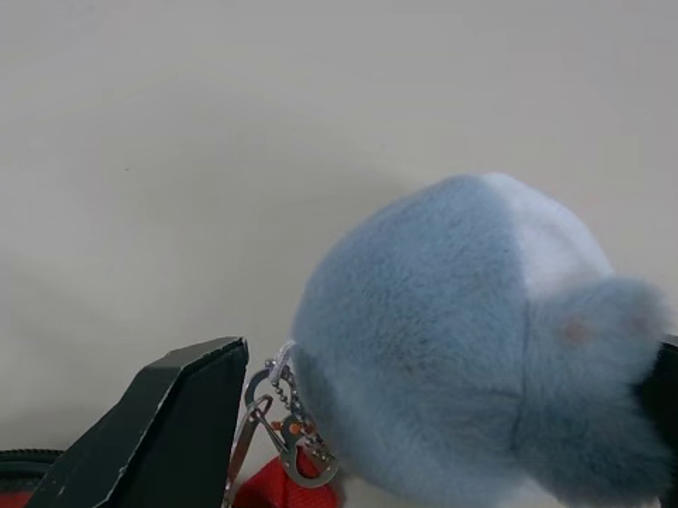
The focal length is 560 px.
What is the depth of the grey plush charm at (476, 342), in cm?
9.5
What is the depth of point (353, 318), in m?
0.098
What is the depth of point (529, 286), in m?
0.089
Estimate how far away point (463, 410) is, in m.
0.087
